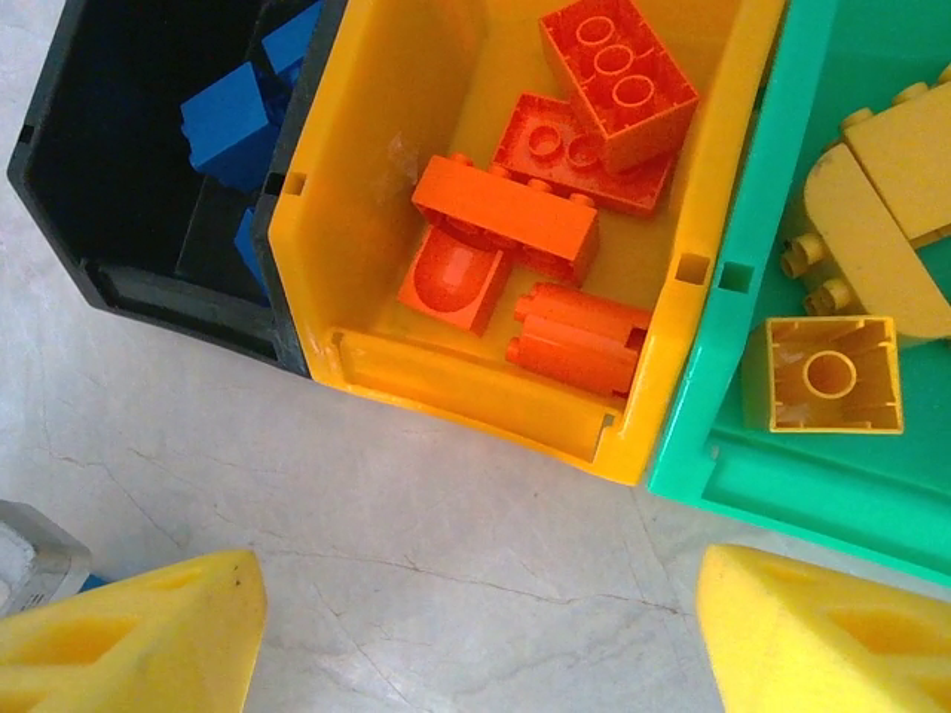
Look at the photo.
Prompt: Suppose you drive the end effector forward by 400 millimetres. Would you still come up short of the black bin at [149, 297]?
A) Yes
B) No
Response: B) No

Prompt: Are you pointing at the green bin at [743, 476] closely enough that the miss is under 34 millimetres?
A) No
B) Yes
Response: A) No

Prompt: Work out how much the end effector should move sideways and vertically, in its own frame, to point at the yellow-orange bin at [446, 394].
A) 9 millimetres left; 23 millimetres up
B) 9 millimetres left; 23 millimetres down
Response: B) 9 millimetres left; 23 millimetres down

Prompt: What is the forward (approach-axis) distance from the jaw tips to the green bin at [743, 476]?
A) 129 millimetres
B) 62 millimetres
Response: B) 62 millimetres

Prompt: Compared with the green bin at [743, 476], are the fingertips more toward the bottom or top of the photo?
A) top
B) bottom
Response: B) bottom

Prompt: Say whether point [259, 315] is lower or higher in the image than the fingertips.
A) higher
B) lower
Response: A) higher

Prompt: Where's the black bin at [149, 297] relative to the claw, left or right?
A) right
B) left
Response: B) left

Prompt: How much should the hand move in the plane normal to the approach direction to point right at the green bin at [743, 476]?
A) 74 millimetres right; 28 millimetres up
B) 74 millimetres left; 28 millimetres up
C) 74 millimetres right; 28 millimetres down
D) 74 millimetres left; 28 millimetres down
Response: C) 74 millimetres right; 28 millimetres down

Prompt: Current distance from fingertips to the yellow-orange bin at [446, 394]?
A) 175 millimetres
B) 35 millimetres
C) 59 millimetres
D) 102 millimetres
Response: D) 102 millimetres

